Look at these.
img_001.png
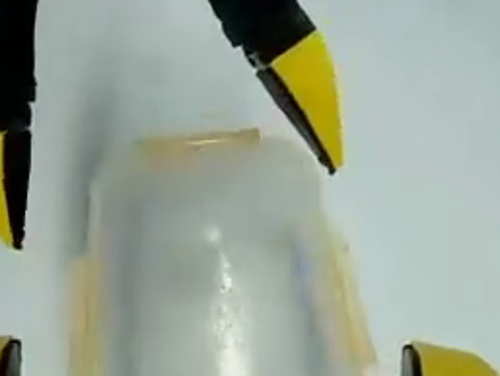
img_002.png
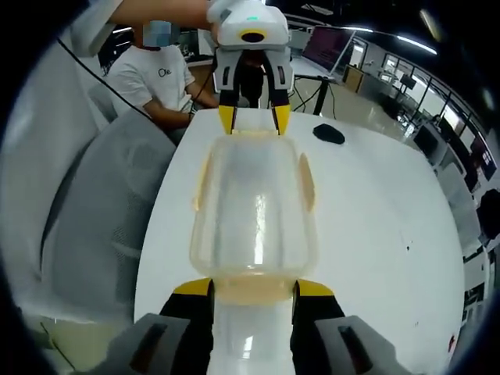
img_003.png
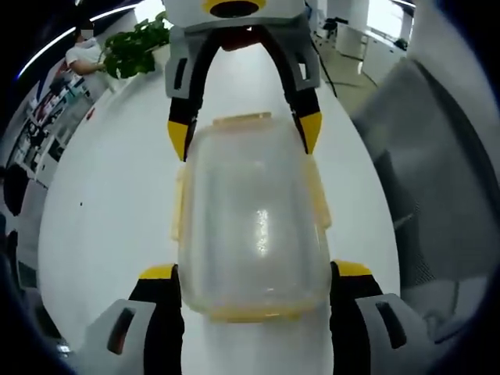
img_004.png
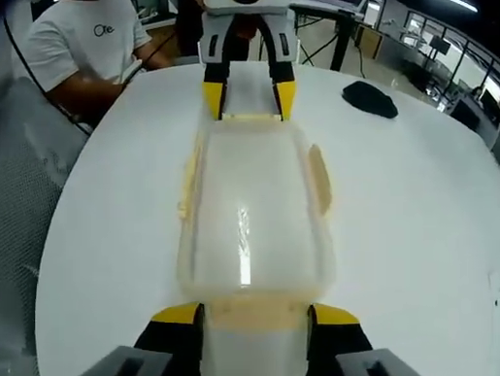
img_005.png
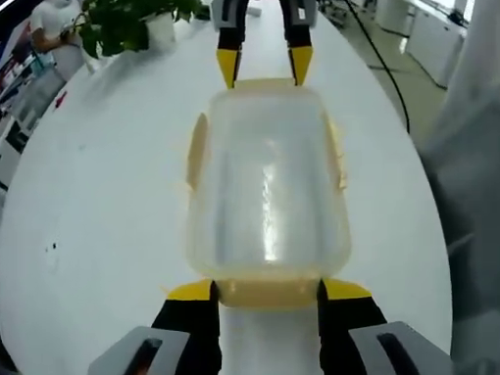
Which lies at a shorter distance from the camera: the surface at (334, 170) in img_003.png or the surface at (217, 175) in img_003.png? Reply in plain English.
In the comparison between the surface at (334, 170) in img_003.png and the surface at (217, 175) in img_003.png, the closer to the camera is the surface at (217, 175) in img_003.png.
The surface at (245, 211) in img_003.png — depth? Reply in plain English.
From the lens, the surface at (245, 211) in img_003.png is about 171 millimetres away.
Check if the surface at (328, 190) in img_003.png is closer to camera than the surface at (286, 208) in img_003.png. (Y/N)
N.
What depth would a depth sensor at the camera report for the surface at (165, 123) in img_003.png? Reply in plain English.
Seen from the camera, the surface at (165, 123) in img_003.png lies at a depth of 289 millimetres.
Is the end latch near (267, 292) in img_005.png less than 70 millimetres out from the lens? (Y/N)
N.
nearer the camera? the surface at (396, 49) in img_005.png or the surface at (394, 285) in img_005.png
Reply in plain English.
Weighing the surface at (396, 49) in img_005.png against the surface at (394, 285) in img_005.png for camera distance, the nearer is the surface at (394, 285) in img_005.png.
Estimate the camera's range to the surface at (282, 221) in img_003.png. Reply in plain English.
From the lens, the surface at (282, 221) in img_003.png is about 165 millimetres away.
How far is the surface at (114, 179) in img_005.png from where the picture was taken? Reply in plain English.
The camera sees the surface at (114, 179) in img_005.png at a depth of 271 millimetres.
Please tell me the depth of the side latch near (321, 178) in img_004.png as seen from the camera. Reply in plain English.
The z-distance from the camera to the side latch near (321, 178) in img_004.png is 173 millimetres.
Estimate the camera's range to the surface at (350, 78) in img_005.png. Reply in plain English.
The image puts the surface at (350, 78) in img_005.png at a depth of 314 millimetres.
